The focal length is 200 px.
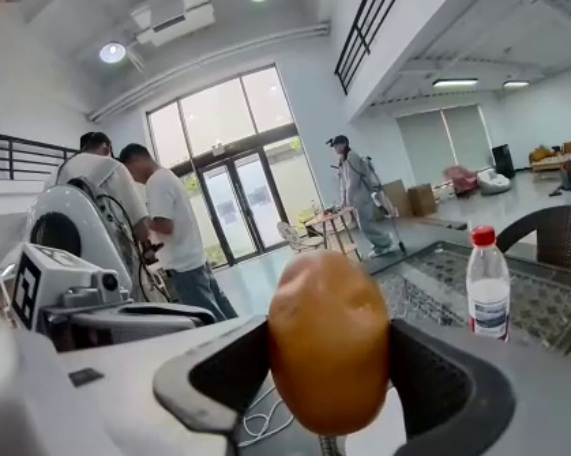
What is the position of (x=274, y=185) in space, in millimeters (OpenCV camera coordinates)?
(-250, -909, 4445)

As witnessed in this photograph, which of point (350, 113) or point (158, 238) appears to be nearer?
point (158, 238)

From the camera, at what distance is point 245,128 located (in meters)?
4.260

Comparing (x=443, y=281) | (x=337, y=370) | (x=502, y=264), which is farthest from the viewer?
(x=443, y=281)

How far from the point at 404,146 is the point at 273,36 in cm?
384.3

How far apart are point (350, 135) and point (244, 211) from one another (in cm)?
285.8

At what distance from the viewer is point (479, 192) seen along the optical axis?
360.8 cm

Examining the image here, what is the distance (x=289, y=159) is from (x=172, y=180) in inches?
138.77

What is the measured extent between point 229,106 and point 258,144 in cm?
110.5

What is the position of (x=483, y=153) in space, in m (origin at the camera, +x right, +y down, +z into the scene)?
(5.584, -2.163, 3.974)

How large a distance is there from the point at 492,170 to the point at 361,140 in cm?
354.4

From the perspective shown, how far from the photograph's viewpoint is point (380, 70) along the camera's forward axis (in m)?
2.234

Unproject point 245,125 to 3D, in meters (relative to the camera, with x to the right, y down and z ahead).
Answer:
(-0.925, -2.202, 4.250)

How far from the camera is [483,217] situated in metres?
2.469

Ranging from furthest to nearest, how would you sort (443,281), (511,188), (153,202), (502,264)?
1. (511,188)
2. (153,202)
3. (443,281)
4. (502,264)

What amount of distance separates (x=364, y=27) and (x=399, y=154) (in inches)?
110.98

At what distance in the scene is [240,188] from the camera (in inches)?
175.24

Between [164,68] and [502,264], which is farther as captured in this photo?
[164,68]

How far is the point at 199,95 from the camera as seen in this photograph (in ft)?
13.544

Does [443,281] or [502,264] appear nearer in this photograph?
[502,264]

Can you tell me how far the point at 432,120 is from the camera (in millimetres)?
4026

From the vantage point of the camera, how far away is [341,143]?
84.94 inches

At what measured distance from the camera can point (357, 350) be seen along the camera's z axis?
2.65 inches
